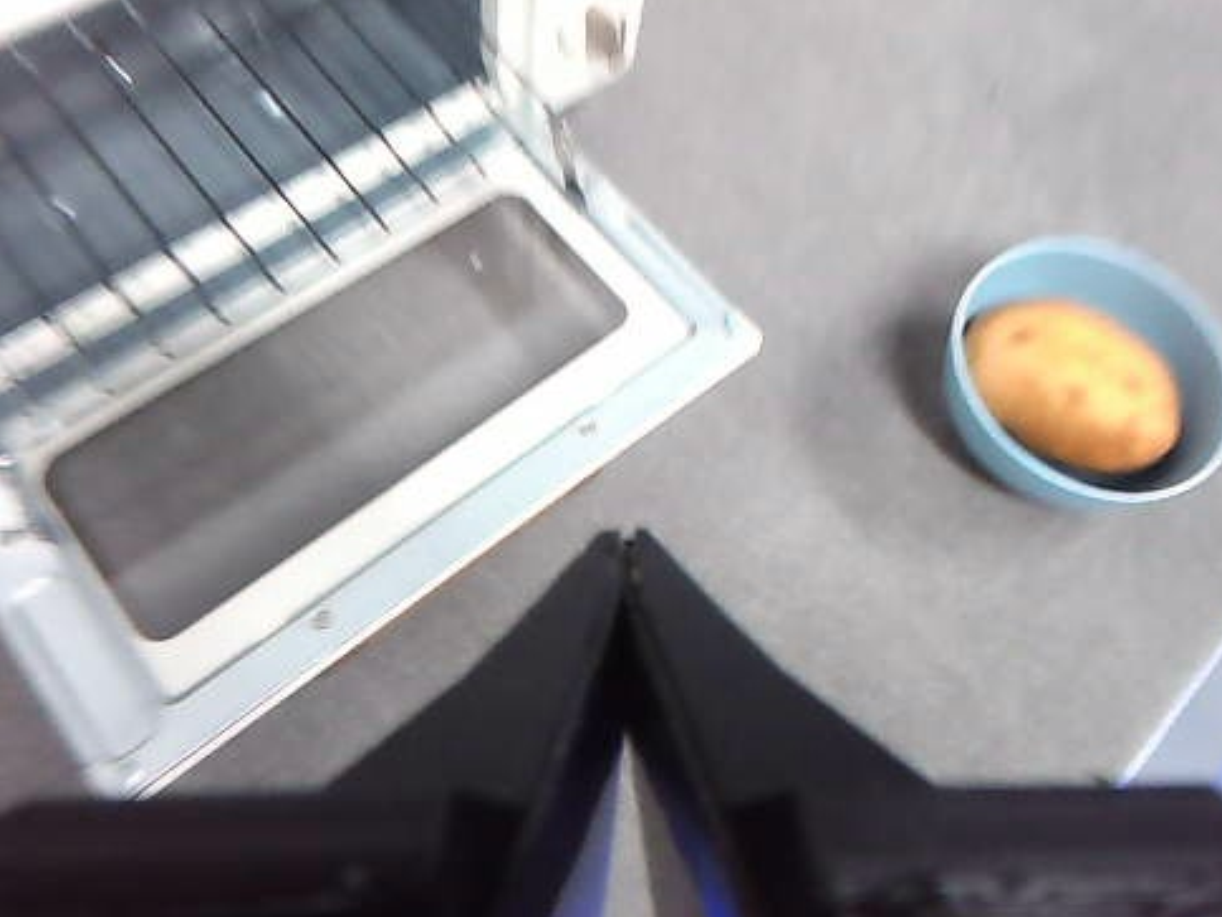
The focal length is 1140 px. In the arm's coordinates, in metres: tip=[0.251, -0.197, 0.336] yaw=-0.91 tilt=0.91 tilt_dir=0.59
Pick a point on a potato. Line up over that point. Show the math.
Potato: pixel (1076, 382)
Spot straight below the gripper: (543, 914)
Offset right in the picture: about 0.213 m
Offset up in the picture: about 0.192 m
Picture right, in the arm's axes = (cos(yaw), sin(yaw)) = (cos(-0.91), sin(-0.91)) = (0.614, -0.790)
Picture up, in the arm's axes = (-sin(yaw), cos(yaw)) = (0.790, 0.614)
Move = offset right * picture right + offset up * picture up = 0.213 * (0.614, -0.790) + 0.192 * (0.790, 0.614) = (0.282, -0.050) m
Goal = tip + move = (0.251, -0.197) + (0.282, -0.050) = (0.533, -0.247) m
Length of the move = sqrt(0.282^2 + (-0.050)^2) = 0.286 m
Lined up to begin with (within 0.02 m)? 0.286 >= 0.02, so no
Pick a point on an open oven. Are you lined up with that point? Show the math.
Open oven: pixel (228, 185)
Spot straight below the gripper: (543, 914)
Offset right in the picture: about -0.146 m
Offset up in the picture: about 0.275 m
Picture right, in the arm's axes = (cos(yaw), sin(yaw)) = (cos(-0.91), sin(-0.91)) = (0.614, -0.790)
Picture up, in the arm's axes = (-sin(yaw), cos(yaw)) = (0.790, 0.614)
Move = offset right * picture right + offset up * picture up = -0.146 * (0.614, -0.790) + 0.275 * (0.790, 0.614) = (0.128, 0.284) m
Goal = tip + move = (0.251, -0.197) + (0.128, 0.284) = (0.379, 0.087) m
Length of the move = sqrt(0.128^2 + 0.284^2) = 0.312 m
Lined up (within 0.02 m)? 0.312 >= 0.02, so no
